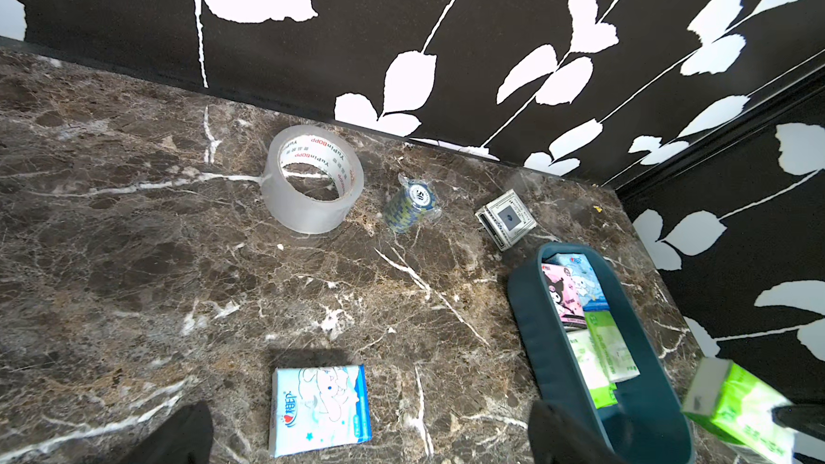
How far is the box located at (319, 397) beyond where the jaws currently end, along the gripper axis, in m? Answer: 0.10 m
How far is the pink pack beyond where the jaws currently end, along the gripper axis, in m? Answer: 0.25 m
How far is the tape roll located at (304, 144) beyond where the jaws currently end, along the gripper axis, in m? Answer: 0.28 m
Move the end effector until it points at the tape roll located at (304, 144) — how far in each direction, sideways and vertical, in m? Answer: left 0.08 m; up 0.02 m
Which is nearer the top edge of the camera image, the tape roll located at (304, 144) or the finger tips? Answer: the tape roll located at (304, 144)
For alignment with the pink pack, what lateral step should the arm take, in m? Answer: right 0.22 m
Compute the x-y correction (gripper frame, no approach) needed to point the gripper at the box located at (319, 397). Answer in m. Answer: left 0.04 m; down 0.12 m
